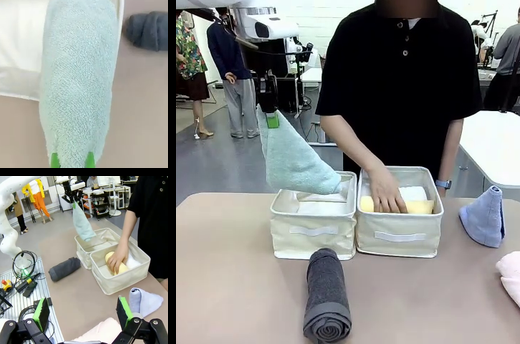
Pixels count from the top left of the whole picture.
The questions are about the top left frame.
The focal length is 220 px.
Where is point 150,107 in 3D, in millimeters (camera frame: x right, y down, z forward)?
(162, 54, 508)

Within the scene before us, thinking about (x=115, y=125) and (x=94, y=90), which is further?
(x=115, y=125)

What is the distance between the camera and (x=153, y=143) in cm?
53.1

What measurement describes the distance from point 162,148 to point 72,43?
1.531ft

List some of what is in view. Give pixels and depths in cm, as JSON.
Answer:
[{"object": "mint towel", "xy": [79, 82], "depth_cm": 15.9}]

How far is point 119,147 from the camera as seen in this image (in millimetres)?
533

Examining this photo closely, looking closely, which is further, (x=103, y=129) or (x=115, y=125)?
(x=115, y=125)

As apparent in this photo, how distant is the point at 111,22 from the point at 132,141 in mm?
399

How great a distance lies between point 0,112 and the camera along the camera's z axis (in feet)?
1.667

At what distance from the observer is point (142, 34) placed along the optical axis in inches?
15.93

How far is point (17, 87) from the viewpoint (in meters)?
0.404

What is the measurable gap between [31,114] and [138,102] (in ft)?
0.840

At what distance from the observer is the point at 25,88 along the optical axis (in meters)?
0.406

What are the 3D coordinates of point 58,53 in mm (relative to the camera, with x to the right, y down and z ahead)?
(-20, -24, 172)

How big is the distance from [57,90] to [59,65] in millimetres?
21

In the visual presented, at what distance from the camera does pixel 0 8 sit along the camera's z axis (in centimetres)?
44.4

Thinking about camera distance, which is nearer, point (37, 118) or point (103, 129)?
point (103, 129)

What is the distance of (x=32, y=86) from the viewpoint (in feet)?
1.390
